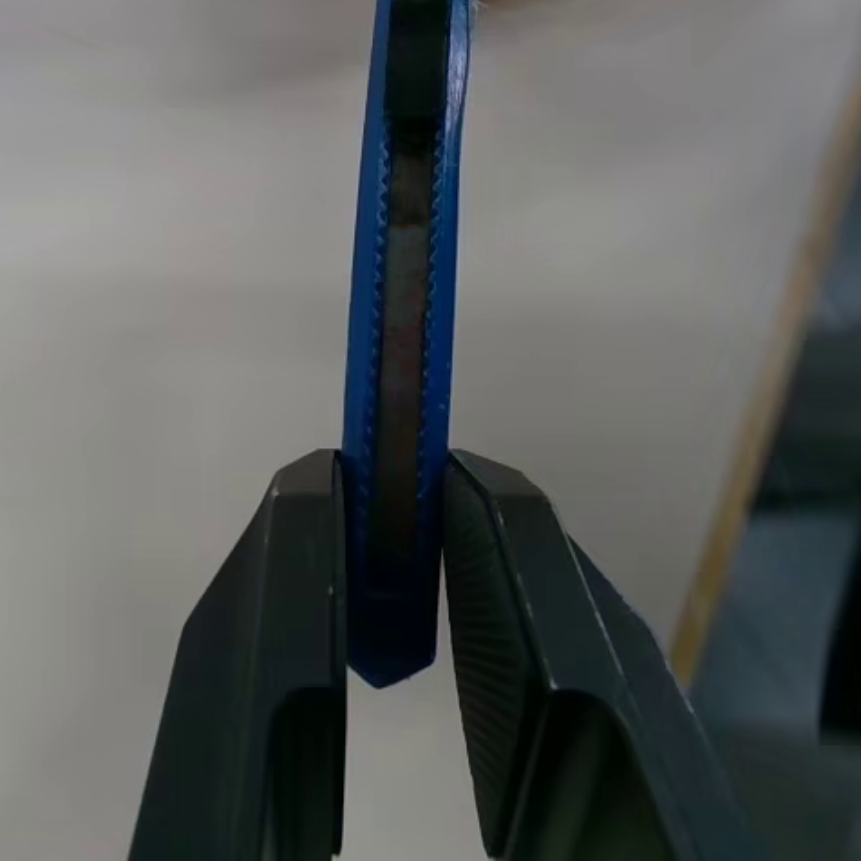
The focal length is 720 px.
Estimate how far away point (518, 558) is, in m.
0.067
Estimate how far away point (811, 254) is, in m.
0.192
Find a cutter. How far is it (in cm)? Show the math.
Pixel: (402, 357)
Edges: (350, 335), (452, 341)
Span in pixels = sqrt((452 - 350)^2 + (341 - 335)^2) = 102 px
Physical span: about 1.3 cm
Distance = focal length * physical span / span in pixels = 720 * 1.3 / 102 = 9.2 cm
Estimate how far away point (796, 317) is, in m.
0.182
